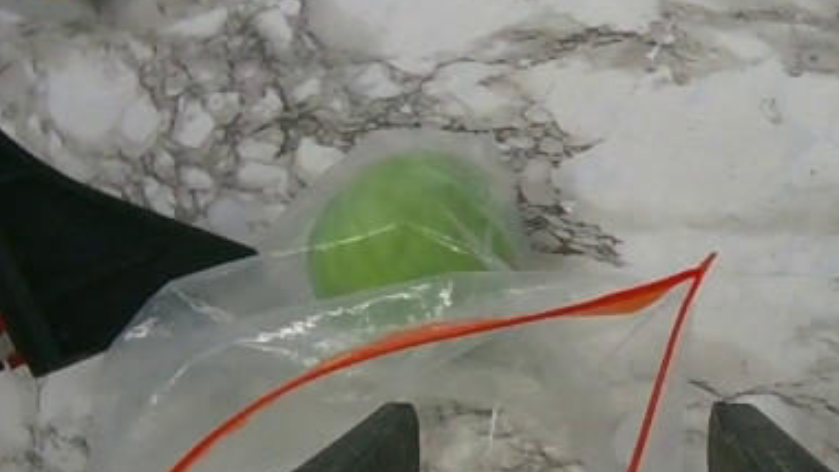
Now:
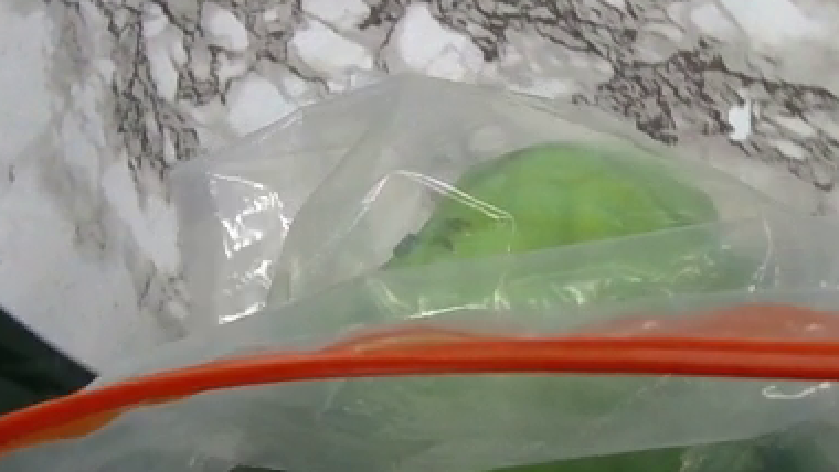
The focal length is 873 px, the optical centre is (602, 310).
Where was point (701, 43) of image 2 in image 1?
[452, 120]
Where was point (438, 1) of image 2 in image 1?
[315, 133]
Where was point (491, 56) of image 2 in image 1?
[348, 151]
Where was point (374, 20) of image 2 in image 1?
[282, 152]
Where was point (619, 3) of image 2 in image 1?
[409, 111]
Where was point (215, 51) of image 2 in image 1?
[193, 192]
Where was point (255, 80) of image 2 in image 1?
[221, 201]
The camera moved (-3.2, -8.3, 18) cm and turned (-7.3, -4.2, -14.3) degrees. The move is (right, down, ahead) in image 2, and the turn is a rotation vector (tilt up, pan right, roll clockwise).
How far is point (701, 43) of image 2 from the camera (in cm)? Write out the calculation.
Match in image 1: (452, 120)
Lens distortion: small
Without the rotation = (452, 120) rotated by (7.3, 4.2, 14.3) degrees = (579, -22)
Disparity in x = 579 - 701 = -122 px
Pixels from centre = 579 - 602 = -23 px
Depth = (focal length · move right - pixels from centre · move ahead) / disparity = (873 · (-3.2) - (-23) · 18) / (-122) = (-2793.6 - (-414)) / (-122) = -2379.6 / (-122) = 19.5 cm
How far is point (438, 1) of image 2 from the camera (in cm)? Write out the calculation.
Match in image 1: (315, 133)
Lens distortion: small
Without the rotation = (315, 133) rotated by (7.3, 4.2, 14.3) degrees = (441, -41)
Disparity in y = -41 - 1 = -42 px
Pixels from centre = -41 - 310 = -351 px
Depth = (focal length · move down - pixels from centre · move ahead) / disparity = (873 · (-8.3) - (-351) · 18) / (-42) = (-7245.9 - (-6318)) / (-42) = -927.9 / (-42) = 22.1 cm
